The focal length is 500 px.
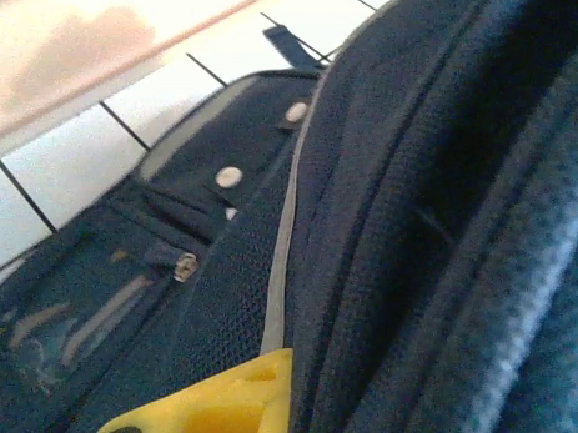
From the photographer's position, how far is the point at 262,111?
37.8cm

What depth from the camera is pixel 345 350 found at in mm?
61

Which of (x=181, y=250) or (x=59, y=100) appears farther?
(x=59, y=100)

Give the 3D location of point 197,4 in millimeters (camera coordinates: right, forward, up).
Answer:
(-96, 518, 225)

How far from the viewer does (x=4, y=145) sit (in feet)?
1.445

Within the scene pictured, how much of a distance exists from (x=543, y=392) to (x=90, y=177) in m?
0.421

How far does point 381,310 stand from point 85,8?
468 millimetres

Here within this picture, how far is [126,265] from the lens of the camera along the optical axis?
0.328 meters

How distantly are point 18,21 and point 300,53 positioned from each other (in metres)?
0.253

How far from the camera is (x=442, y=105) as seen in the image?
0.204 ft

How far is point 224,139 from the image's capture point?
0.366 m

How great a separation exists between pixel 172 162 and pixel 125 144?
0.332 feet

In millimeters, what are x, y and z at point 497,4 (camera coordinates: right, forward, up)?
(27, 61, 28)

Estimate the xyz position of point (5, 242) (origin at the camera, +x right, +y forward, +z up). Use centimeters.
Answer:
(-21.6, 38.7, -2.0)

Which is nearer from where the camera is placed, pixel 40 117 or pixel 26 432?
pixel 26 432

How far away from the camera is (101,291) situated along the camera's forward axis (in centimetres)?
32.0

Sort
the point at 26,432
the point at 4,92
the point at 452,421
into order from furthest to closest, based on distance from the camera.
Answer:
the point at 4,92 → the point at 26,432 → the point at 452,421

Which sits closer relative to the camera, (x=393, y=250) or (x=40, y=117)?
(x=393, y=250)

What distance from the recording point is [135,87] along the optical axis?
474 millimetres

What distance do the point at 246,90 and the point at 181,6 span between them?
175 mm

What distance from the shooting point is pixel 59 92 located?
1.547 ft

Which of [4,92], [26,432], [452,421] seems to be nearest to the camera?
[452,421]
